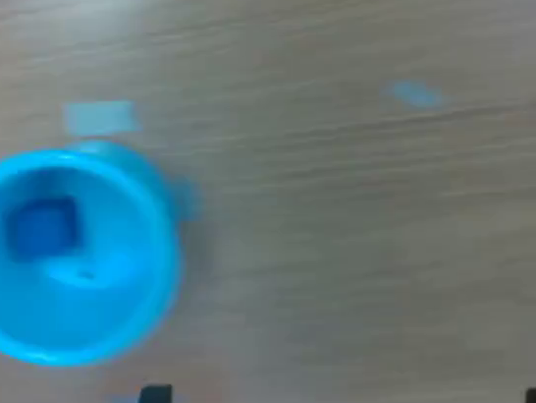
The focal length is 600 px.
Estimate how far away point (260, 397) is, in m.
0.364
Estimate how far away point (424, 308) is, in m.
0.344
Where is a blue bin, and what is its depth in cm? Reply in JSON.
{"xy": [59, 253], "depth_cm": 32.1}
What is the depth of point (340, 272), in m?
0.339
